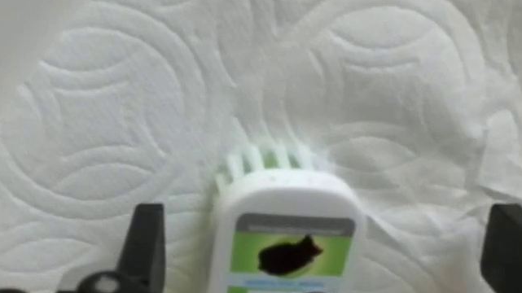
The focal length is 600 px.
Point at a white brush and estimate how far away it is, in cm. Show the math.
Location: (287, 254)
Endpoints: (214, 240), (351, 251)
Span in the image = sqrt((351 - 214)**2 + (251 - 240)**2) = 137 px
Real span ~ 3.4 cm
Depth = focal length * real span / span in the image = 600 * 3.4 / 137 = 14.9 cm
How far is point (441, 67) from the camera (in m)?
0.151
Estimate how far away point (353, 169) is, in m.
0.161
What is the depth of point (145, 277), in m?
0.125
